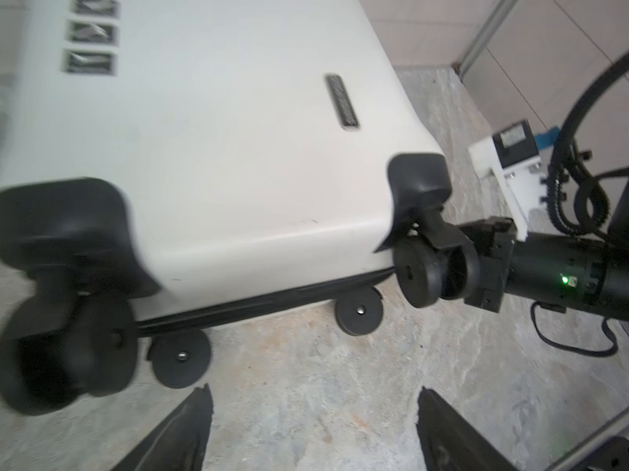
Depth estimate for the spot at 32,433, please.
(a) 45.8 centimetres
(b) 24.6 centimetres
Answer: (b)
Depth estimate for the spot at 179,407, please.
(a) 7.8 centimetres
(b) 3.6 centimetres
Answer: (a)
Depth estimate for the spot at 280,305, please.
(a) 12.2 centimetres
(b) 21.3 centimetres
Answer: (b)
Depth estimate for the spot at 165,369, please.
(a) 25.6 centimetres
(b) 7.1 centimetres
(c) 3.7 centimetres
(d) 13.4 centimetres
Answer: (a)
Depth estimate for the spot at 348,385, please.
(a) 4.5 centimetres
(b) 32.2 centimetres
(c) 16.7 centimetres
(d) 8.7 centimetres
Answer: (b)
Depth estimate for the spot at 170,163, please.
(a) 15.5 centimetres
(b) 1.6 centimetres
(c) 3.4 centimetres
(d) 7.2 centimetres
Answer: (a)
